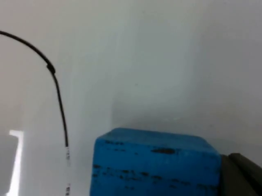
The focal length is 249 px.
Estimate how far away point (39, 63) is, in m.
0.17
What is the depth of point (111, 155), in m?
0.11
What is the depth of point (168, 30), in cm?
15.3
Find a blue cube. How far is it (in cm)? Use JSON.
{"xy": [155, 165], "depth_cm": 10.2}
